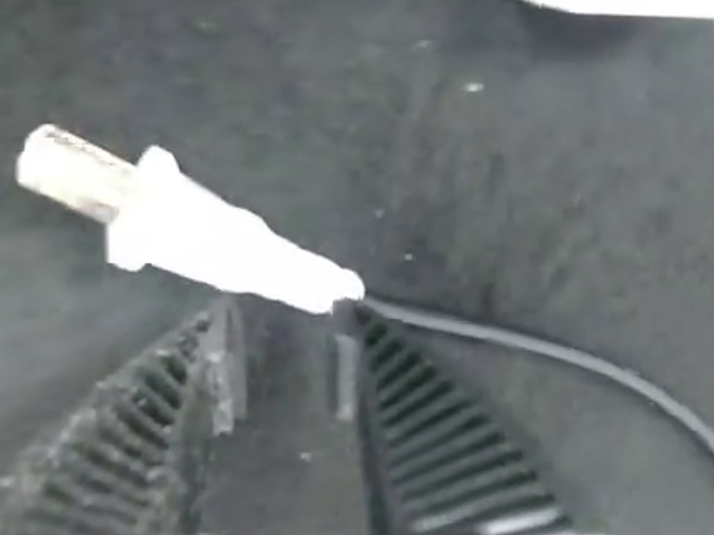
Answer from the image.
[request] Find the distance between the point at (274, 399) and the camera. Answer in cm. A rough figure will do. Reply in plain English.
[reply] The point at (274, 399) has a depth from the camera of 14 cm.
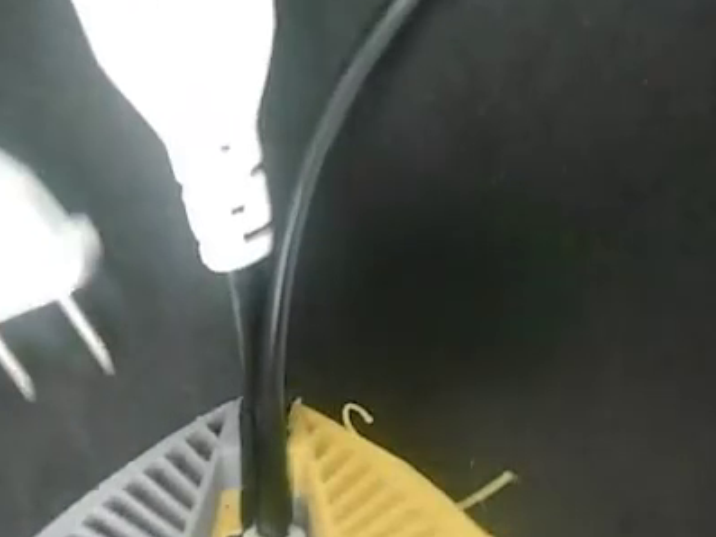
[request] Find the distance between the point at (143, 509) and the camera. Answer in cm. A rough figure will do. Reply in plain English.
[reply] The point at (143, 509) has a depth from the camera of 10 cm.
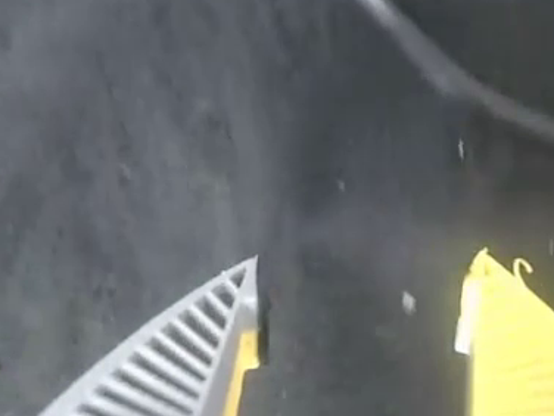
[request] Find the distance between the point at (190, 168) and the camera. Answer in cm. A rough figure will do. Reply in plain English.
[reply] The point at (190, 168) has a depth from the camera of 13 cm.
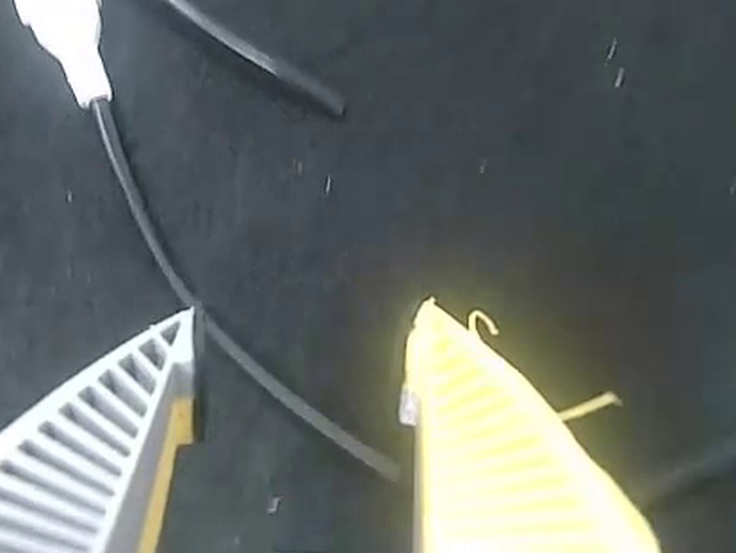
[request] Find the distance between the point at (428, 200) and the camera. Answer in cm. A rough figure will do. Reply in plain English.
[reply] The point at (428, 200) has a depth from the camera of 22 cm.
